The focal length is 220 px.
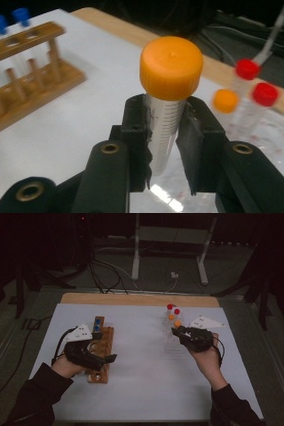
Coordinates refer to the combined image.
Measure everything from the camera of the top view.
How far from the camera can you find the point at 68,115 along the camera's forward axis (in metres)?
0.327

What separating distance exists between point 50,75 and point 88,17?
298mm

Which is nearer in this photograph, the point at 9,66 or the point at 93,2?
the point at 9,66

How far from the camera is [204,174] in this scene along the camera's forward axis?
3.15 inches

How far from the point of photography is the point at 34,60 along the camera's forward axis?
29.6 centimetres

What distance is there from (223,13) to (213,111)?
216.7 centimetres

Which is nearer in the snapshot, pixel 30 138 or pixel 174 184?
pixel 174 184

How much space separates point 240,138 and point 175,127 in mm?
154

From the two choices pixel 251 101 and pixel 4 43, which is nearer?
pixel 251 101

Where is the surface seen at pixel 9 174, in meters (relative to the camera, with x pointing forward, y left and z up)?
(0.259, 0.154, -0.079)

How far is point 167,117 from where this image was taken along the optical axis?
0.281 feet

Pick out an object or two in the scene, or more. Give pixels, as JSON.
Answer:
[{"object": "orange cap", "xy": [171, 69]}, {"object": "clear plastic rack", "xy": [265, 130]}]

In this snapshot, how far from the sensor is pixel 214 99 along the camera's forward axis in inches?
7.43

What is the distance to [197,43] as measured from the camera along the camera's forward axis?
1.693 metres

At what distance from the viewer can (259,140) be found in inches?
8.69

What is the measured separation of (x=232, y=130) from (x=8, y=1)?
109.4 cm

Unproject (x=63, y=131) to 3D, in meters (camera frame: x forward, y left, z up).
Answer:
(0.306, 0.108, -0.034)

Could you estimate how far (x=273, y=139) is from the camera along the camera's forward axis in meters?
0.222
